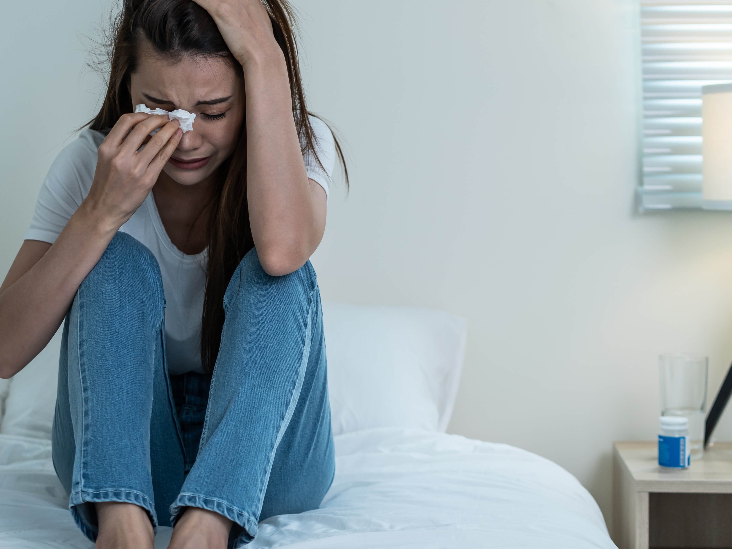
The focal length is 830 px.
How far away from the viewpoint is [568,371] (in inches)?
80.1

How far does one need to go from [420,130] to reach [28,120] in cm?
98

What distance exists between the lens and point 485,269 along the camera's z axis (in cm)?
204

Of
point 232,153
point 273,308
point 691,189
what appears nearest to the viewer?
point 273,308

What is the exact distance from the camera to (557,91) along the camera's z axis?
6.60ft

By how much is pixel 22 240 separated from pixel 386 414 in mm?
1042

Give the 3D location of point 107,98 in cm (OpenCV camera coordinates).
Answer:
(-40, -27, 130)

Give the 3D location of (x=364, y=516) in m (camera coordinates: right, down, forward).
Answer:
(0.00, 0.33, 1.12)

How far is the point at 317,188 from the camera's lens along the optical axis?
124cm

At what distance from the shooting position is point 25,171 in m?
2.09

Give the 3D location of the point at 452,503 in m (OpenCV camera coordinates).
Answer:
(0.12, 0.33, 1.18)

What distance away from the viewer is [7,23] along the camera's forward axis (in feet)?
6.82

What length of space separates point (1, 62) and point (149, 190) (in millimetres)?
1218

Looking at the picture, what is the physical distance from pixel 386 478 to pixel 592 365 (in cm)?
87

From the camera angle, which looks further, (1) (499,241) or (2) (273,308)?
(1) (499,241)

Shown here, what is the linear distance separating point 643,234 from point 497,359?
1.53 ft

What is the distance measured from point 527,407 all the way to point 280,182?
1.14 metres

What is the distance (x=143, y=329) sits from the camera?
104cm

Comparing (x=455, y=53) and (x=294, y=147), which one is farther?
(x=455, y=53)

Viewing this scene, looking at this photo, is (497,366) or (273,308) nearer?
(273,308)

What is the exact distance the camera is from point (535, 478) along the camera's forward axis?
1404mm

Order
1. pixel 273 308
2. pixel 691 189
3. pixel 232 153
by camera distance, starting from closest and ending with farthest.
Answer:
pixel 273 308, pixel 232 153, pixel 691 189

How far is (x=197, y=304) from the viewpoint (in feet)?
4.20
